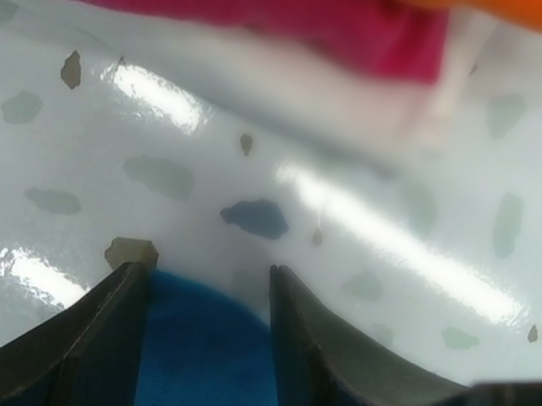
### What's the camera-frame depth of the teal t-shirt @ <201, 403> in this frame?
I'd say 158 millimetres.

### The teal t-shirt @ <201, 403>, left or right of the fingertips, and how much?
2 millimetres left, more or less.

